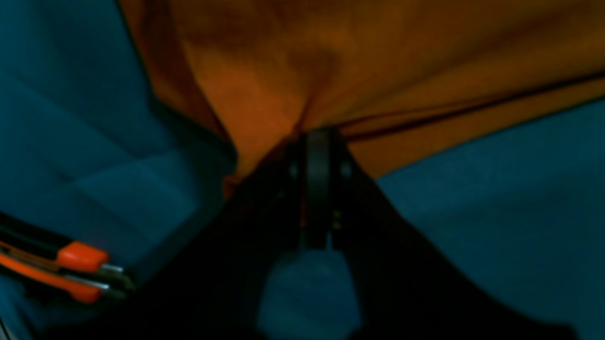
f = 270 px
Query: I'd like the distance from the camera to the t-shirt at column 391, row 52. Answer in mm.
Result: It's about 91 millimetres away.
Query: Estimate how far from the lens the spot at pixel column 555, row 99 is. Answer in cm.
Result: About 8.8 centimetres.
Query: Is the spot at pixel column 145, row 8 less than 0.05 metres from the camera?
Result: no
